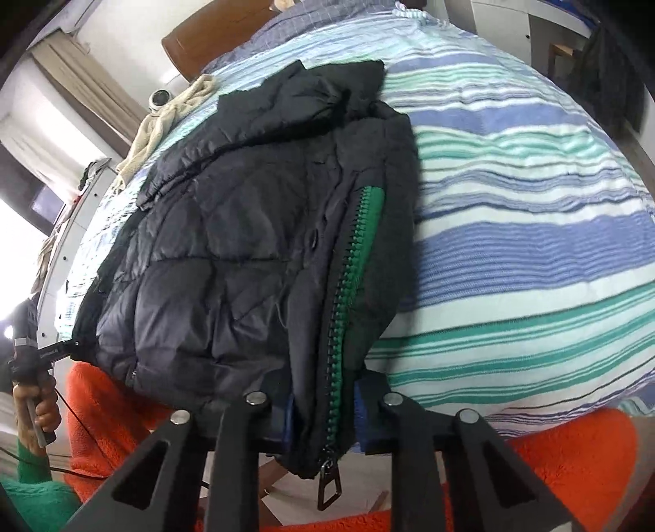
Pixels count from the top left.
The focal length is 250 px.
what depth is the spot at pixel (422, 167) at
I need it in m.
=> 0.198 m
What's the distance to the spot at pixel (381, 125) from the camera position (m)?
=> 0.202 m
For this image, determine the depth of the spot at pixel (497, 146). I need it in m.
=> 0.181 m
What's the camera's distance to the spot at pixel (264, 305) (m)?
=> 0.169 m
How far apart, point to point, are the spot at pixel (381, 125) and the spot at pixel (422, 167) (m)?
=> 0.058 m
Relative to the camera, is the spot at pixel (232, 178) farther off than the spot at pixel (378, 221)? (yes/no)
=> yes
